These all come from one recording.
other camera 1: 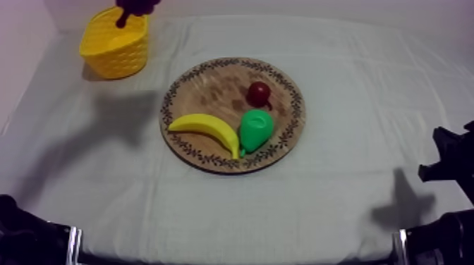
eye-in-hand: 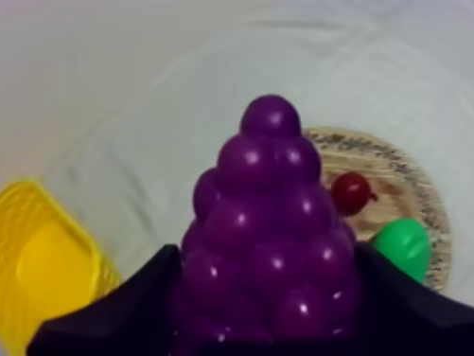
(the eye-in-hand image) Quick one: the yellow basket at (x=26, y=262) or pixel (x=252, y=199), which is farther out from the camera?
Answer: It would be the yellow basket at (x=26, y=262).
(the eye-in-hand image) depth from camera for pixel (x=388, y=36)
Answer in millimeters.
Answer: Around 588 mm.
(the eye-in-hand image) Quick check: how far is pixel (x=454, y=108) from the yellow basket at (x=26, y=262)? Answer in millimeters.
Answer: My estimate is 733 mm.
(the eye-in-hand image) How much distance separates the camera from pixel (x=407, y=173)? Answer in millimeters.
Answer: Somewhere near 469 mm.
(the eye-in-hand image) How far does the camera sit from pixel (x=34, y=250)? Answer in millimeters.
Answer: Somewhere near 514 mm.
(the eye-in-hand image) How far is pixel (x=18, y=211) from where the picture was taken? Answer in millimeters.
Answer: Pixel (x=18, y=211) sits about 480 mm away.
